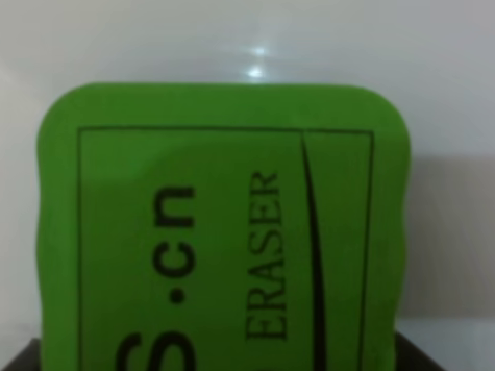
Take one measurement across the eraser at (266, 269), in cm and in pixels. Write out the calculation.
Real span ≈ 5.1 cm
Edge pixels: (38, 269), (403, 269)
Apparent span = 403 − 38 = 365 px
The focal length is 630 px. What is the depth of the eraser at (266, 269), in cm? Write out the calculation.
Distance = focal length × real span ÷ apparent span = 630 × 5.1 ÷ 365 = 8.8 cm
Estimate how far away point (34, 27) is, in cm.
11.9
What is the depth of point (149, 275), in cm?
8.7
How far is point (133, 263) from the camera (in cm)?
8.7
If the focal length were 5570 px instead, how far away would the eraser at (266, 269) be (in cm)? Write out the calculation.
Distance = focal length × real span ÷ apparent span = 5570 × 5.1 ÷ 365 = 77.8 cm
